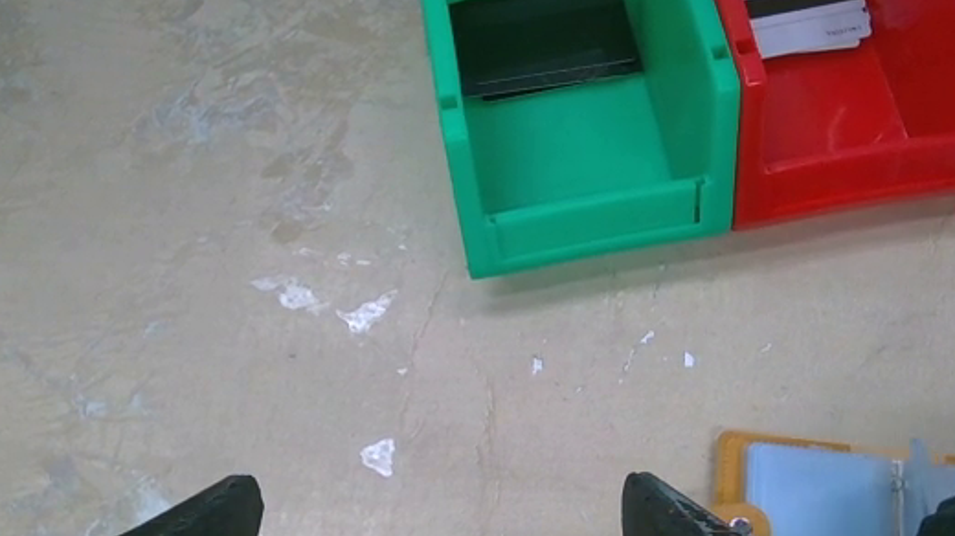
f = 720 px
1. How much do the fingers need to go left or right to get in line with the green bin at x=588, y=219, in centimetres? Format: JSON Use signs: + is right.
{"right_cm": 5.8}
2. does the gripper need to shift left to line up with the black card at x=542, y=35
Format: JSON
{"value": false}
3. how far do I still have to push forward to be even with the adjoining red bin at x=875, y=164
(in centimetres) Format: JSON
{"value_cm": 19.4}
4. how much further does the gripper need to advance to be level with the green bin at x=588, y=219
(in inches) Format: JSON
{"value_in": 7.0}
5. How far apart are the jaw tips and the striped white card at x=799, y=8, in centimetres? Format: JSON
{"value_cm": 35.3}
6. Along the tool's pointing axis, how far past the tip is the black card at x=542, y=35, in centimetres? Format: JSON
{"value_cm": 30.5}
